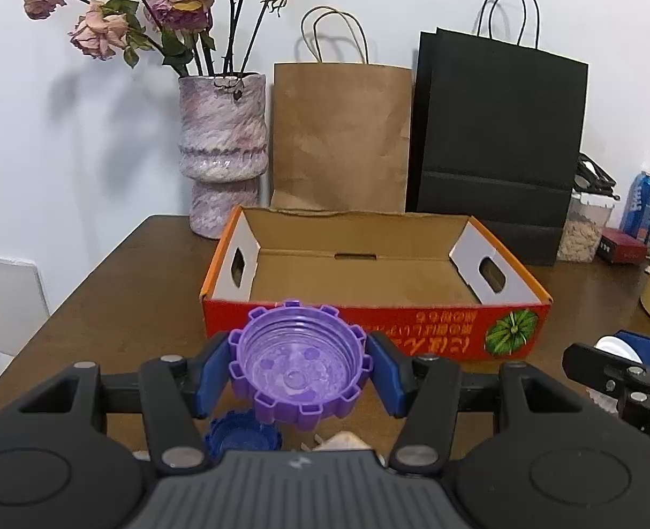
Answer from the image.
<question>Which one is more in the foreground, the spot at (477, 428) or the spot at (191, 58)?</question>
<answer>the spot at (477, 428)</answer>
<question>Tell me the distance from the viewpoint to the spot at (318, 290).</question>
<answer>47.7 cm</answer>
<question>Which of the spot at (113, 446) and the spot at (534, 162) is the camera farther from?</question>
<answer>the spot at (534, 162)</answer>
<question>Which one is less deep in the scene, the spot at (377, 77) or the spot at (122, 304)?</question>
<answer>the spot at (122, 304)</answer>
